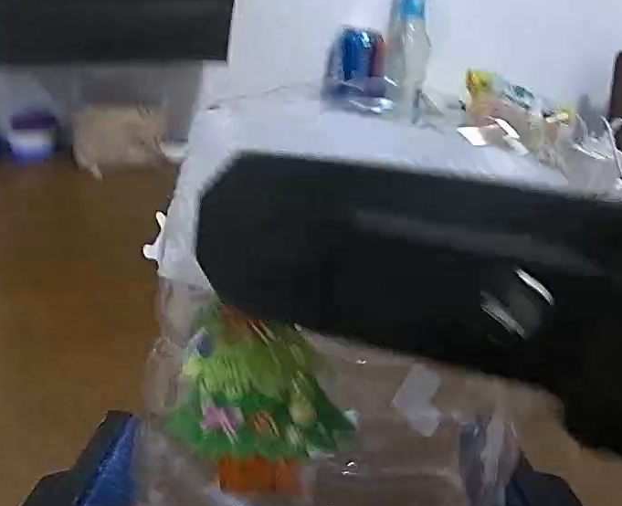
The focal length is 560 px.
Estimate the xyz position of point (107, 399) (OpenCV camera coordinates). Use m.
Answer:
(-0.109, 0.078, 0.279)

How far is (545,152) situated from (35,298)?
0.67 metres

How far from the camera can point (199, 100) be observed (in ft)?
2.23

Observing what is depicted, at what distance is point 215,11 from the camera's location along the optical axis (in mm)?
500

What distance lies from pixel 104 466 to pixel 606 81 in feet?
3.63

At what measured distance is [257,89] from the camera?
2.307ft

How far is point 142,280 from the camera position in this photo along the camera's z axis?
0.39 metres

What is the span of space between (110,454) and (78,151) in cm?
52.4

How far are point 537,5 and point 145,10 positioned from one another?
634 millimetres

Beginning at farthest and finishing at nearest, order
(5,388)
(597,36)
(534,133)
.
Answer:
1. (597,36)
2. (534,133)
3. (5,388)

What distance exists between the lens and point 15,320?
323mm

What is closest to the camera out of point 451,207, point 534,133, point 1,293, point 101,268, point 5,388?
point 451,207

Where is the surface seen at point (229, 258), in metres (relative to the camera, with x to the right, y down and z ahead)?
(-0.009, 0.001, 0.063)

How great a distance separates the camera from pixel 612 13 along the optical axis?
2.830 ft

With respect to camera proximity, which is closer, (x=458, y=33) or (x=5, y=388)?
(x=5, y=388)

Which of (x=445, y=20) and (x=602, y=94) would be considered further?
(x=602, y=94)

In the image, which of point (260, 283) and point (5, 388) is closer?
point (260, 283)

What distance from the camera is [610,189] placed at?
0.70 m

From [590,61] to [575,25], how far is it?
8.6 centimetres

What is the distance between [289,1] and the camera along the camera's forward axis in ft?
2.16

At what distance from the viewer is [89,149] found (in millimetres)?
553

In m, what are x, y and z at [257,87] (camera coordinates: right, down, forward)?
(-0.069, -0.214, 0.702)

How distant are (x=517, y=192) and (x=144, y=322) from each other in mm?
326
